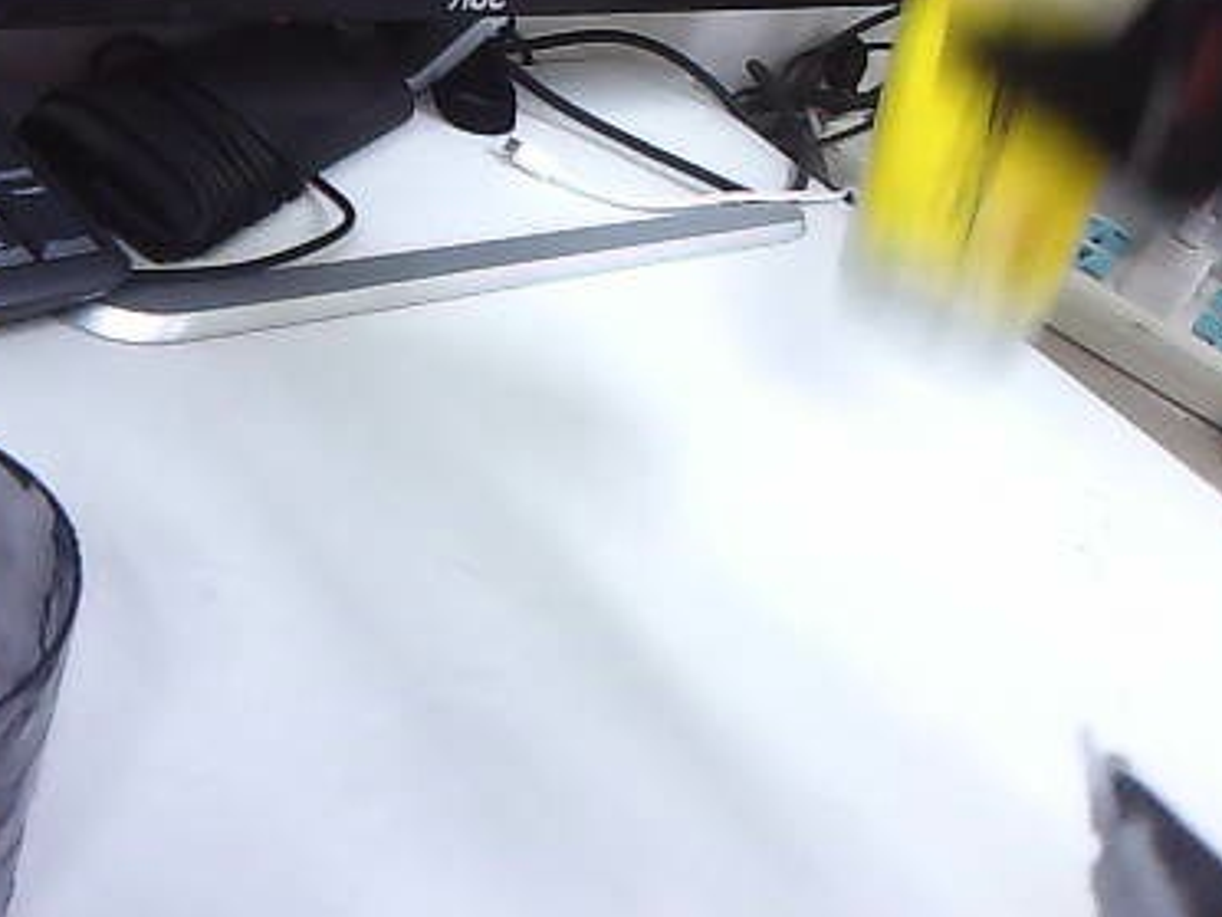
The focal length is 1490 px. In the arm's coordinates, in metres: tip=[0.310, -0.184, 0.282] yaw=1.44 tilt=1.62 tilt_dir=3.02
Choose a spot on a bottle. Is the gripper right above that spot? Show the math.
Bottle: pixel (996, 126)
Going straight down, the gripper lands: below the image
Gap right in the image: about 0.098 m
Gap up in the image: about 0.264 m
Image right, in the arm's axes = (cos(yaw), sin(yaw)) = (cos(1.44), sin(1.44)) = (0.130, 0.991)
Image up, in the arm's axes = (-sin(yaw), cos(yaw)) = (-0.991, 0.130)
Move = gap right * image right + gap up * image up = 0.098 * (0.130, 0.991) + 0.264 * (-0.991, 0.130) = (-0.249, 0.131) m
Target = tip + move = (0.310, -0.184) + (-0.249, 0.131) = (0.061, -0.053) m
Length of the move = sqrt((-0.249)^2 + 0.131^2) = 0.281 m
Lined up (within 0.02 m)? 0.281 >= 0.02, so no
